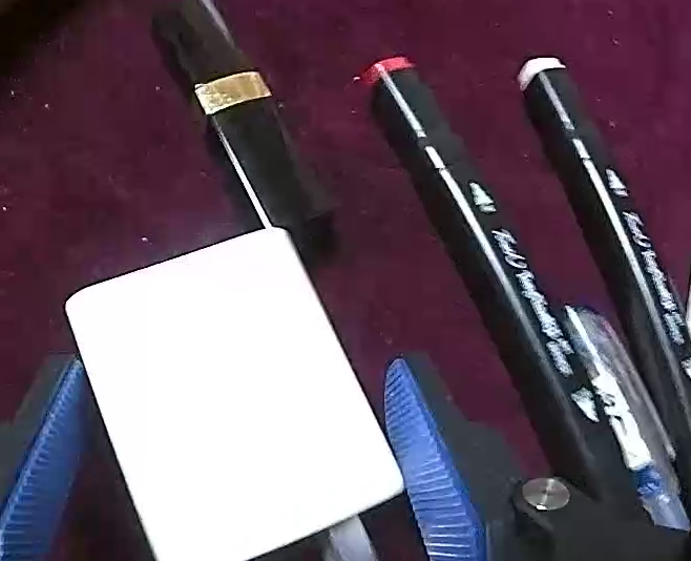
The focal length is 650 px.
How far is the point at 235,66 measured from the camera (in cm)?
14.7

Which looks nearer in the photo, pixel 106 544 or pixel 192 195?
pixel 106 544

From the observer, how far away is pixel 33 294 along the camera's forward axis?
130 millimetres

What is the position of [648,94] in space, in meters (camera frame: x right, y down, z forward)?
(0.108, -0.060, 0.202)

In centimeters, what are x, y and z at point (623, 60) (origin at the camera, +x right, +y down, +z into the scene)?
(10.2, -7.4, 20.6)

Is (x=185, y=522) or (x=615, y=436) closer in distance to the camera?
(x=185, y=522)

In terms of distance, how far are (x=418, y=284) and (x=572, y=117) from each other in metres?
0.067

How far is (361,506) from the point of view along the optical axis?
101 millimetres

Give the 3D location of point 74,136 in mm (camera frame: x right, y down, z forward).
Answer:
(-67, -35, 146)

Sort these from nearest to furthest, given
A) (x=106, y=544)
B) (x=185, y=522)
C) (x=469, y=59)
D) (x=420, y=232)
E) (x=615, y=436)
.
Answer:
(x=185, y=522)
(x=106, y=544)
(x=615, y=436)
(x=420, y=232)
(x=469, y=59)

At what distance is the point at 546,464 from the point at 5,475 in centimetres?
11.5

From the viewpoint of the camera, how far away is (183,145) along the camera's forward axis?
15.3 centimetres

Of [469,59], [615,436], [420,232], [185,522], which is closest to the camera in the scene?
[185,522]

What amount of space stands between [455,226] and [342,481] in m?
0.072

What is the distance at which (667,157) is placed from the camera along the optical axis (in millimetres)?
191

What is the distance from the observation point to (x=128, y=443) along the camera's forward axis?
9.8 cm

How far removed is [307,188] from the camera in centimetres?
13.9

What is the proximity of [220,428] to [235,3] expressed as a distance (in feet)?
0.422

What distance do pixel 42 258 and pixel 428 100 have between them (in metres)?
0.102

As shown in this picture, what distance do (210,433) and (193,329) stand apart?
0.019 meters

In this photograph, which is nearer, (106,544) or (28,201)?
(106,544)

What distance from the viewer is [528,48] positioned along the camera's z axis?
0.640 ft

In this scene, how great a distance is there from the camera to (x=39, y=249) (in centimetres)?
13.4
